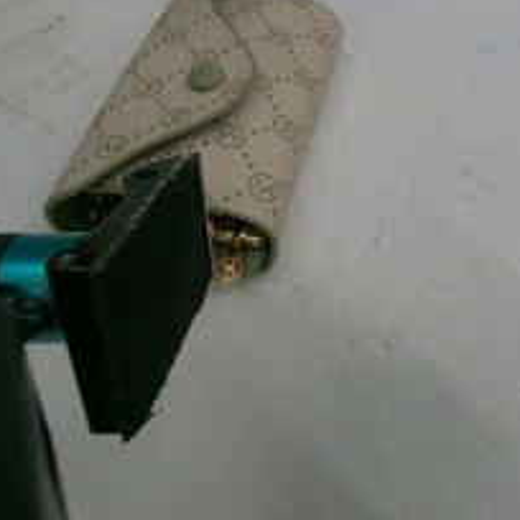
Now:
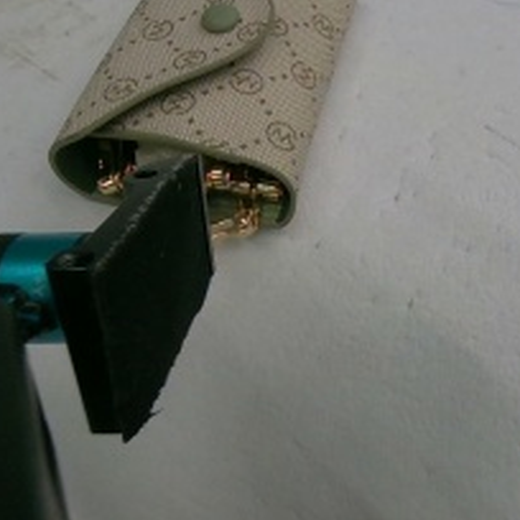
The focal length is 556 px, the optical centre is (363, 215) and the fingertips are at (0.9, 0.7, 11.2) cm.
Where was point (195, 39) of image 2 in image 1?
[181, 97]
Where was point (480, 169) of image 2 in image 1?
[456, 212]
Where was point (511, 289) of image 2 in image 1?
[483, 329]
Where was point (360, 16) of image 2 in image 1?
[343, 65]
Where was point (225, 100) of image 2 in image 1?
[210, 155]
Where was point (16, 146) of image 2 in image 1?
[14, 198]
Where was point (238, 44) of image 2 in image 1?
[222, 101]
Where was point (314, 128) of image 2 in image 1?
[296, 177]
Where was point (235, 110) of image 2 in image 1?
[219, 164]
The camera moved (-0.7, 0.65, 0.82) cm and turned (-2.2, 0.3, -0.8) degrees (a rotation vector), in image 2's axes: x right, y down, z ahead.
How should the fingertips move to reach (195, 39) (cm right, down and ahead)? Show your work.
Match in image 1: (181, 97)
Lens distortion: small
Corrected for the turn = (181, 97) rotated by (2.2, -0.3, 0.8) degrees = (178, 72)
Parallax in y = 72 - 39 = 33 px
Pixels from centre = 72 - 215 = -143 px
Depth = (focal length * move down - pixels from centre * move ahead) / parallax = (556 * 0.65 - (-143) * 0.82) / 33 = (361.4 - (-117.26)) / 33 = 478.66 / 33 = 14.5 cm
Right of the camera = (x - centre x) * depth / focal length = (195 - 363) * 14.5 / 556 = -4.4 cm
Down from the camera = (y - centre y) * depth / focal length = (39 - 215) * 14.5 / 556 = -4.6 cm
From the fingertips = (right, down, depth) - fingertips = (-4.4, -4.6, 14.5) - (0.9, 0.7, 11.2) = (-5.3, -5.3, 3.3) cm
Between the fingers? no
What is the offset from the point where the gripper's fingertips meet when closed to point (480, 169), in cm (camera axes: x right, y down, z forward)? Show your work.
Match in image 1: (456, 212)
Lens distortion: small
Corrected for the turn = (456, 212) rotated by (2.2, -0.3, 0.8) degrees = (453, 192)
Parallax in x = 453 - 480 = -27 px
Pixels from centre = 453 - 363 = 90 px
Depth = (focal length * move right - pixels from centre * move ahead) / parallax = (556 * (-0.7) - 90 * 0.82) / (-27) = (-389.2 - 73.8) / (-27) = -463 / (-27) = 17.1 cm
Right of the camera = (x - centre x) * depth / focal length = (480 - 363) * 17.1 / 556 = 3.6 cm
Down from the camera = (y - centre y) * depth / focal length = (169 - 215) * 17.1 / 556 = -1.4 cm
From the fingertips = (right, down, depth) - fingertips = (3.6, -1.4, 17.1) - (0.9, 0.7, 11.2) = (2.7, -2.1, 5.9) cm
Between the fingers? no
